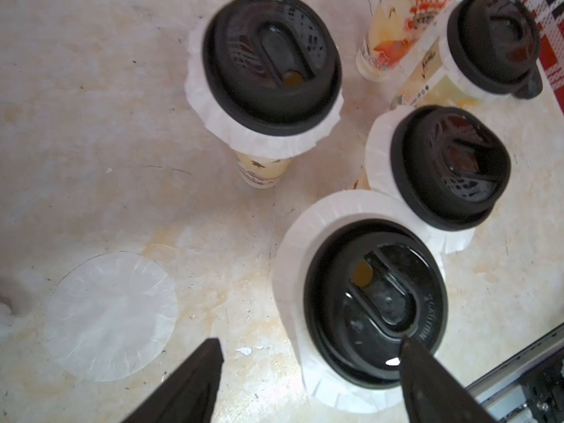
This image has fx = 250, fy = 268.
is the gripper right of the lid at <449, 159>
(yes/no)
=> No
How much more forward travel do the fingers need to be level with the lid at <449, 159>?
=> Approximately 9.6 cm.
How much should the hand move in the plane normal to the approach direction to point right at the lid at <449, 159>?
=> 9.2 cm right / 4.4 cm up.
